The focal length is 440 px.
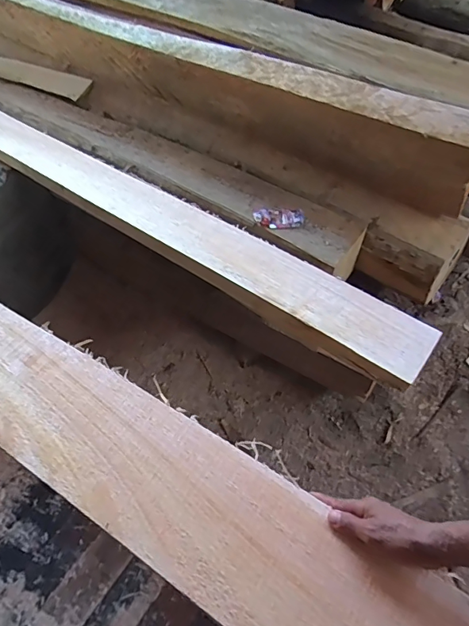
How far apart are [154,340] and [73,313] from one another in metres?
0.33

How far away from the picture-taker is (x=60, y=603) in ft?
4.17

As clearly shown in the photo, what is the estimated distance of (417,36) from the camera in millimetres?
1893

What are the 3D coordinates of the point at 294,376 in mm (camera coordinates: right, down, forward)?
(217, 224, 1621)

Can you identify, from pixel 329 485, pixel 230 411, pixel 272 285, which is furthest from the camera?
pixel 230 411

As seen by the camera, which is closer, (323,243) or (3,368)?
(3,368)

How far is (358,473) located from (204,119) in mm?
1331

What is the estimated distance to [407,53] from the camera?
4.703 ft

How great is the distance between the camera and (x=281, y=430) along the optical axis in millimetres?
1561

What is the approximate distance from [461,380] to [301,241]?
2.591 ft

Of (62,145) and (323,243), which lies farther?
(62,145)

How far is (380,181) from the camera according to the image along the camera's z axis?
1.23 m

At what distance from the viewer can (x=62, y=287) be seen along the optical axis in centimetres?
168.6

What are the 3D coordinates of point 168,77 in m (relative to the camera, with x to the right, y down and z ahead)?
(-0.226, -0.809, 1.473)

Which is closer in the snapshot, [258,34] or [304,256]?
[304,256]

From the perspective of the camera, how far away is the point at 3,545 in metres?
1.35

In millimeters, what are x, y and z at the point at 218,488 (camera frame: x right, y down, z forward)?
(-23, 244, 639)

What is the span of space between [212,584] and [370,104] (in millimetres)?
1073

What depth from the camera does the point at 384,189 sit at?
48.78 inches

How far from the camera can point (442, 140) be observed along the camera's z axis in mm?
1000

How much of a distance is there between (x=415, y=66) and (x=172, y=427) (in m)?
1.41

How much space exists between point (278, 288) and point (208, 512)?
1.725 ft

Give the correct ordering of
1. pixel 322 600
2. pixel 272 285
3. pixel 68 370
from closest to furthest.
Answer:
pixel 322 600 < pixel 68 370 < pixel 272 285
